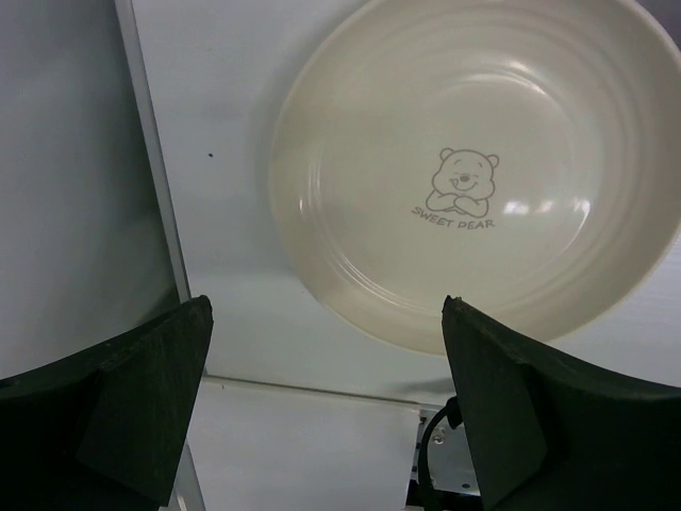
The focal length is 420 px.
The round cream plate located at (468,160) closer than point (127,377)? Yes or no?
no

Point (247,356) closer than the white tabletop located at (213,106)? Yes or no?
no

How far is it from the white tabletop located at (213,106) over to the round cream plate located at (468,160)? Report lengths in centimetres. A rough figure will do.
approx. 14 cm

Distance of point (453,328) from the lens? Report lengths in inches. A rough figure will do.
approx. 5 in

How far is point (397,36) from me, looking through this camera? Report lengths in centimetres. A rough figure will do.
approx. 19 cm

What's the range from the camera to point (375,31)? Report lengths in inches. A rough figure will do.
approx. 8 in

